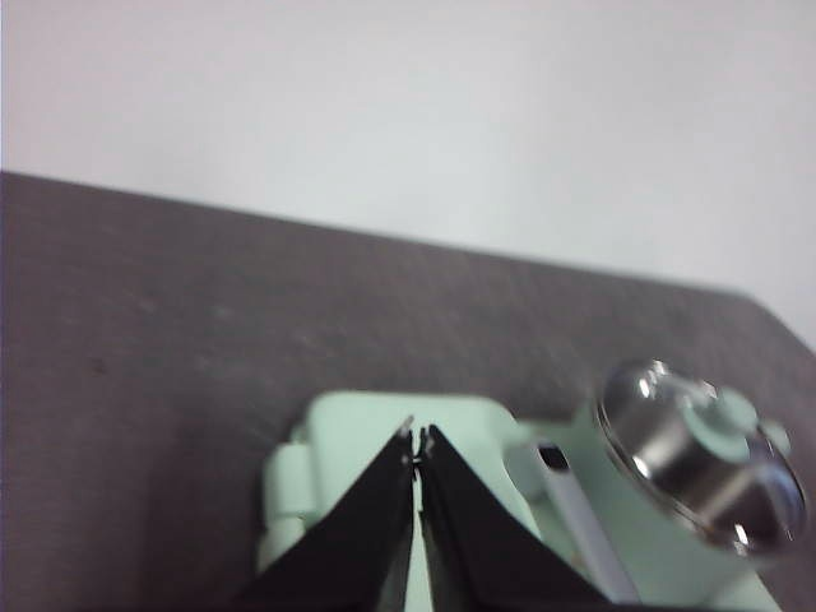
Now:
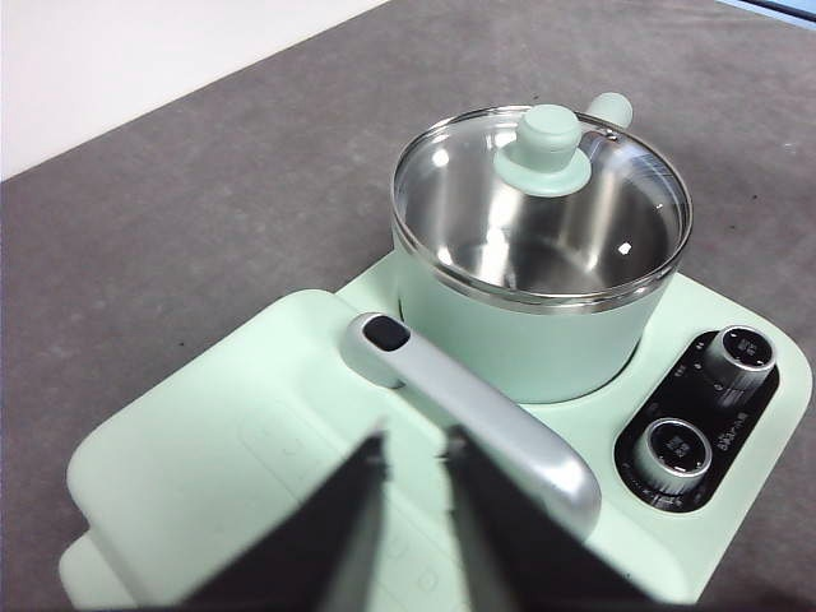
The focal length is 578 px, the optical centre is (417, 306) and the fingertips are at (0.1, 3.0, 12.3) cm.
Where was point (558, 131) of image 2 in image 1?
[742, 416]
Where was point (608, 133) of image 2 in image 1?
[770, 449]
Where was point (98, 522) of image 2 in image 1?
[320, 447]
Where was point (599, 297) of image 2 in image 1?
[710, 533]
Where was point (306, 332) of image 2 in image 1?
[486, 427]
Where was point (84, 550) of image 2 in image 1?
[299, 456]
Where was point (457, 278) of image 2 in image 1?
[621, 457]
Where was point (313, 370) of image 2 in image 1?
[478, 450]
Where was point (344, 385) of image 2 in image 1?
[496, 474]
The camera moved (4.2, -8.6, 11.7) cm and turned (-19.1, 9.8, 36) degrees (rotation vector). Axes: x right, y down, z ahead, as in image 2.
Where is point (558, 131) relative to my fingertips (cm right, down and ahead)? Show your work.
In image 1: (742, 416)
Lens distortion: small
With the camera's turn undone = (742, 416) rotated by (19.1, -9.8, -36) degrees = (583, 56)
Disparity in y = 56 − 131 = -75 px
Pixels from centre = 56 − 306 = -250 px
Depth = (focal length × move down − pixels from centre × move ahead) ÷ disparity = (578 × (-8.6) − (-250) × 11.7) ÷ (-75) = (-4970.8 − (-2925)) ÷ (-75) = -2045.8 ÷ (-75) = 27.3 cm
Right of the camera = (x − centre x) × depth ÷ focal length = (558 − 417) × 27.3 ÷ 578 = 6.7 cm
Down from the camera = (y − centre y) × depth ÷ focal length = (131 − 306) × 27.3 ÷ 578 = -8.3 cm
Offset = (right, down, depth) − fingertips = (6.7, -8.3, 27.3) − (0.1, 3.0, 12.3) = (6.6, -11.3, 15.0) cm
Between the fingers? no
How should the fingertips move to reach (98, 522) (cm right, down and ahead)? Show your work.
In image 1: (320, 447)
Lens distortion: small
With the camera's turn undone = (320, 447) rotated by (19.1, -9.8, -36) degrees = (270, 325)
Disparity in y = 325 − 522 = -197 px
Pixels from centre = 325 − 306 = 19 px
Depth = (focal length × move down − pixels from centre × move ahead) ÷ disparity = (578 × (-8.6) − 19 × 11.7) ÷ (-197) = (-4970.8 − 222.3) ÷ (-197) = -5193.1 ÷ (-197) = 26.4 cm
Right of the camera = (x − centre x) × depth ÷ focal length = (98 − 417) × 26.4 ÷ 578 = -14.6 cm
Down from the camera = (y − centre y) × depth ÷ focal length = (522 − 306) × 26.4 ÷ 578 = 9.9 cm
Offset = (right, down, depth) − fingertips = (-14.6, 9.9, 26.4) − (0.1, 3.0, 12.3) = (-14.7, 6.9, 14.1) cm
Between the fingers? no
